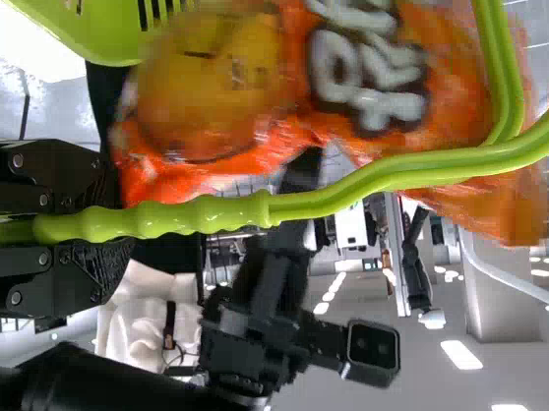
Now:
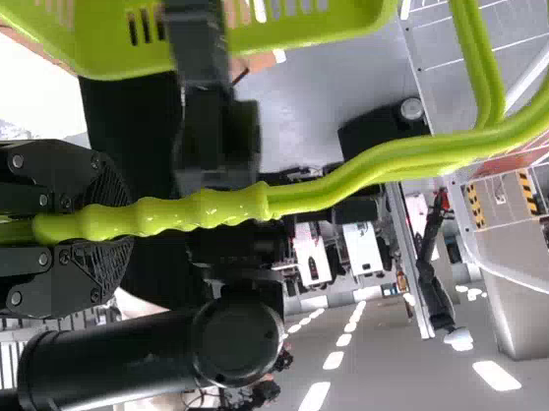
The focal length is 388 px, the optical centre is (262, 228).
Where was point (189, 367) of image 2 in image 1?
moved
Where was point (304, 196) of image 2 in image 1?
moved
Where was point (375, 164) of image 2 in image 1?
moved
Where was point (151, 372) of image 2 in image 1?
moved
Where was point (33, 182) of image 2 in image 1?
on the gripper
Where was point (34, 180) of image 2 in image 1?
on the gripper
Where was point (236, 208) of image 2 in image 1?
moved
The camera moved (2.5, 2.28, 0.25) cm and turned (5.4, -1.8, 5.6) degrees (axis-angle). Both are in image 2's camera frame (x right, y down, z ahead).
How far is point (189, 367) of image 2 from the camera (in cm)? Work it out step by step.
Same point in image 1: it moved, so can't triangulate
Depth ≈ 33.2 cm
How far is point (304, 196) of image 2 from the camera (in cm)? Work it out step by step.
Same point in image 1: it moved, so can't triangulate
Depth ≈ 16.1 cm
